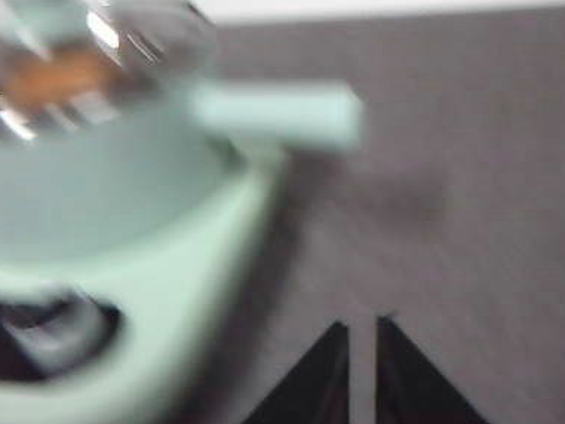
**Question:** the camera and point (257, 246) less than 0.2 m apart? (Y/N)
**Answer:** N

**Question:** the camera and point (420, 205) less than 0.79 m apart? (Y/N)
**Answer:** Y

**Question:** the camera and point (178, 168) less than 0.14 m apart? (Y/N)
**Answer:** N

